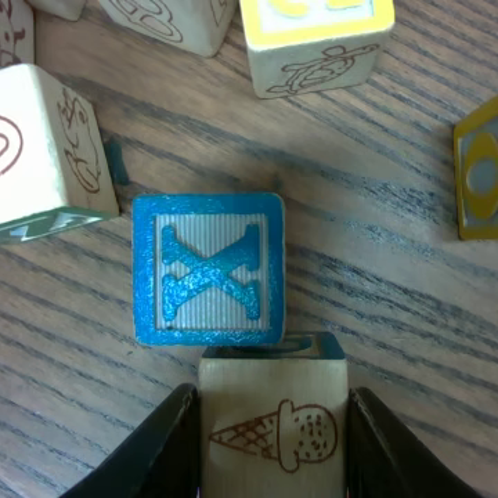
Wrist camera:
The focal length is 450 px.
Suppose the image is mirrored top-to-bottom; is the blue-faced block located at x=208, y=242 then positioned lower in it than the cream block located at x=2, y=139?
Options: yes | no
no

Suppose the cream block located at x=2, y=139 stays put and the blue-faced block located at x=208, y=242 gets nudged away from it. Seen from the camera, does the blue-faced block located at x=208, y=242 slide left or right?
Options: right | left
right

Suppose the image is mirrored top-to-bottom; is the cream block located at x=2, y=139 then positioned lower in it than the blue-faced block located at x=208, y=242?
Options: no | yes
yes

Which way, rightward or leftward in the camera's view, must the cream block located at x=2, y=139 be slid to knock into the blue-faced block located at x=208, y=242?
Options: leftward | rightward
rightward

